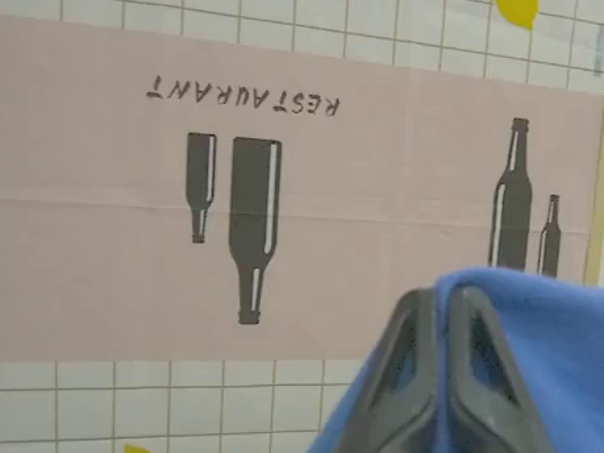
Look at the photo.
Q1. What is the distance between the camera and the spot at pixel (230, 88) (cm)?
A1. Close to 62.7 cm.

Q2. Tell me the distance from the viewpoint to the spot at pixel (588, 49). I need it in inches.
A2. About 26.4 in from the camera.

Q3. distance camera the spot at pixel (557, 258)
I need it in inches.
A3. That's 26.8 in.

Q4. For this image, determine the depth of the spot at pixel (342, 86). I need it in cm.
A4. That's 63.9 cm.

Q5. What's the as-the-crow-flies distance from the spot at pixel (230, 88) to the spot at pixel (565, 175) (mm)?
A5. It's about 360 mm.

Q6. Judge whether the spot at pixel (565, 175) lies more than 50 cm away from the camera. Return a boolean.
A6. True

